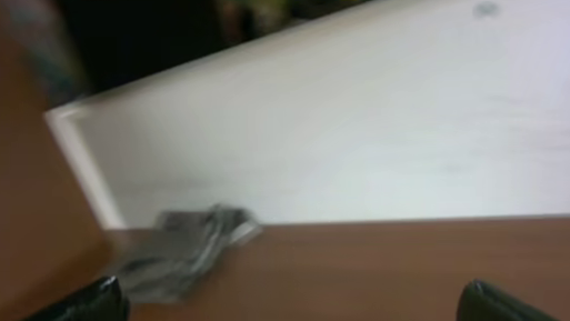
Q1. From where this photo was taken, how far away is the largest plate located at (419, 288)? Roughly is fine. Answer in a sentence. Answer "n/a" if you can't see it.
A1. n/a

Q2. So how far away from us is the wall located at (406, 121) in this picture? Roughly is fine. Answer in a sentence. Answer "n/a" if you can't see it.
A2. The depth of the wall located at (406, 121) is 61 centimetres.

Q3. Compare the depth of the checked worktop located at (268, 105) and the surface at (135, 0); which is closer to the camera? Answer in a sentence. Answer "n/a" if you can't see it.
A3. n/a

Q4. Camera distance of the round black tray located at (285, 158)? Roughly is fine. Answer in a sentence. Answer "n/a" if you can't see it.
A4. n/a

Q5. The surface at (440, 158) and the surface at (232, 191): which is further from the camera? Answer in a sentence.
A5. Checking the surface at (440, 158) against the surface at (232, 191), the farther from the camera turns out to be the surface at (232, 191).

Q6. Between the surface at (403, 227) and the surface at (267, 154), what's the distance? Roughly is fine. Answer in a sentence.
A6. The segment joining the surface at (403, 227) and the surface at (267, 154) has a length of 30 centimetres.

